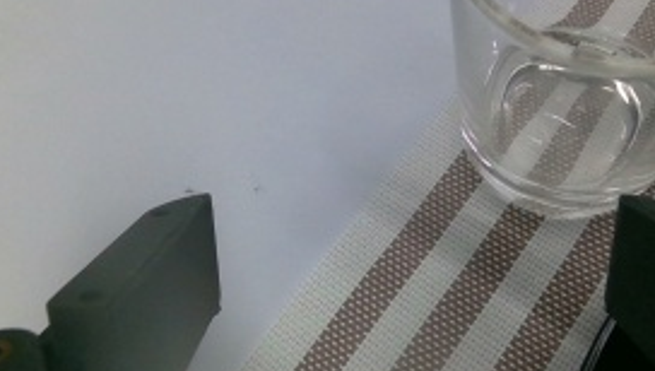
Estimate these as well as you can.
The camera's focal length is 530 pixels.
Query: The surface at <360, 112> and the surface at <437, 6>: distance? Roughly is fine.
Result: Just about 5 centimeters.
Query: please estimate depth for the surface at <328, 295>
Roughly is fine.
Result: Approximately 16 centimeters.
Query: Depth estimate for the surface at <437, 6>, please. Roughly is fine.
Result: Roughly 20 centimeters.
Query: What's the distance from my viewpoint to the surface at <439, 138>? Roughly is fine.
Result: The depth is 18 centimeters.
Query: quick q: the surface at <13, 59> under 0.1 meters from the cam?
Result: no
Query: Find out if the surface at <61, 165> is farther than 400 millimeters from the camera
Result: no
